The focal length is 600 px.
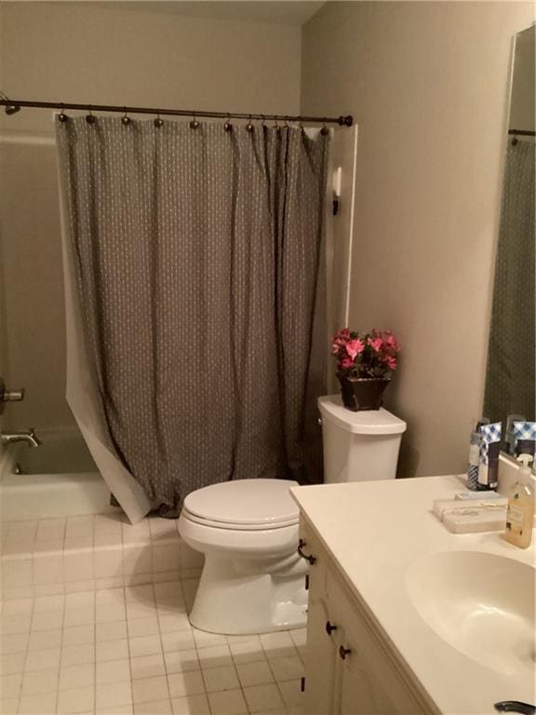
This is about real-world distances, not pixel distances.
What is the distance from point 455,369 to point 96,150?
1.51 metres

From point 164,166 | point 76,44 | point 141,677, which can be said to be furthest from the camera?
point 76,44

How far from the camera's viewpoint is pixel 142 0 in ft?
8.93

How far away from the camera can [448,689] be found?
82 cm

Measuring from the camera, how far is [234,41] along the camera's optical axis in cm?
295

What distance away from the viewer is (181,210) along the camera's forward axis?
7.57 feet

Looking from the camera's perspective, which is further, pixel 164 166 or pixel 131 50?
pixel 131 50

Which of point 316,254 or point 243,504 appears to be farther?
point 316,254

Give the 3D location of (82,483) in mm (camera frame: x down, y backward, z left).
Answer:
(527, -2490, 776)

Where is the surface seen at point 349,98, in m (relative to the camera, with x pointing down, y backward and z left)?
(-1.06, -2.44, -0.33)

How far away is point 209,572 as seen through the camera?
6.88ft

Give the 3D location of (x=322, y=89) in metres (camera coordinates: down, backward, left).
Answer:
(-1.24, -2.76, -0.25)

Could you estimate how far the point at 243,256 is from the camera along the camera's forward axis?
239 centimetres

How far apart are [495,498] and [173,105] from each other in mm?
2454

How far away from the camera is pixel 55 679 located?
1.88m

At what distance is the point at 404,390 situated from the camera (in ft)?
6.73

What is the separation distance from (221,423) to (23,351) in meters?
1.25

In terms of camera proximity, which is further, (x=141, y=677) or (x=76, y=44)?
(x=76, y=44)

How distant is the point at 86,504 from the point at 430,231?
67.8 inches

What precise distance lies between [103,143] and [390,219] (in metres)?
1.09

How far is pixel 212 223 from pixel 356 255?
0.59 m

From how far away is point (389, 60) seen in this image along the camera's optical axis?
2078 mm

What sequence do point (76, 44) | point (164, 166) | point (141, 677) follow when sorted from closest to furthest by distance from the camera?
point (141, 677) → point (164, 166) → point (76, 44)
